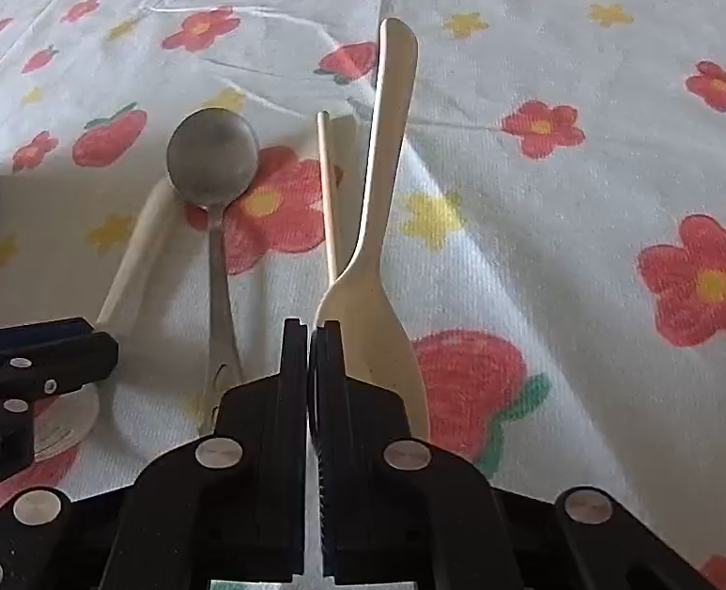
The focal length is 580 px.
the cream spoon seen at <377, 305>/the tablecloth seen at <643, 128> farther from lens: tablecloth
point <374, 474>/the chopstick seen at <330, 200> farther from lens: chopstick seen at <330, 200>
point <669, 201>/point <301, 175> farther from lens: point <301, 175>
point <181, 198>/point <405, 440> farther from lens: point <181, 198>
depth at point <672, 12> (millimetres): 252
